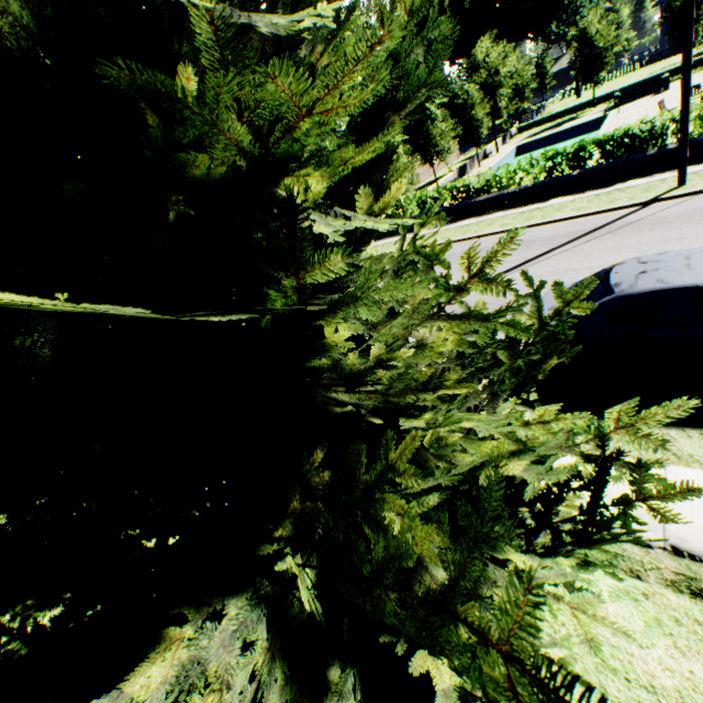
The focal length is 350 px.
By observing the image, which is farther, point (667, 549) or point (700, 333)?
point (700, 333)

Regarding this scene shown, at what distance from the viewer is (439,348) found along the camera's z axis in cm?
219

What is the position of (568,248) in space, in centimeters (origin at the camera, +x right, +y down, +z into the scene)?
(663, -314, 1075)

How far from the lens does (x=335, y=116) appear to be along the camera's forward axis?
1.09m

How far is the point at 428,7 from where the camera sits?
1.73m

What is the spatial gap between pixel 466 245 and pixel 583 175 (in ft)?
18.4

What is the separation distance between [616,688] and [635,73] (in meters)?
76.3

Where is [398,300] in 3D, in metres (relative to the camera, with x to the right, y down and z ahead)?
(0.37, -0.40, 2.77)

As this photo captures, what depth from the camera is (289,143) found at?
1.18 m

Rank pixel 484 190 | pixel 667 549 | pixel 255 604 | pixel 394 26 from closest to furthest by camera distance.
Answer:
pixel 394 26
pixel 255 604
pixel 667 549
pixel 484 190

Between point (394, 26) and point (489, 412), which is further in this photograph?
point (489, 412)

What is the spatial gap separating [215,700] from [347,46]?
350 cm

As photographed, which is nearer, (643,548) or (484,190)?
(643,548)

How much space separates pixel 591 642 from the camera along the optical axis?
155 centimetres

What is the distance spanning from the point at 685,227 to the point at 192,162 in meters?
12.5

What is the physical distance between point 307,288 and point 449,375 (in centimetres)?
134

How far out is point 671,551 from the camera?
3.63 m

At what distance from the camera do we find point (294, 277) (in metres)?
1.22

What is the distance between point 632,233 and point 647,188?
3826 mm

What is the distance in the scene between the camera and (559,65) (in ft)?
240

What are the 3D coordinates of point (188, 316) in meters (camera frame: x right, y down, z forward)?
(-0.47, -0.10, 1.02)

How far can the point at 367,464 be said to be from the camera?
227 cm

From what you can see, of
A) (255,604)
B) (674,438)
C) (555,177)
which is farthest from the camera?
(555,177)
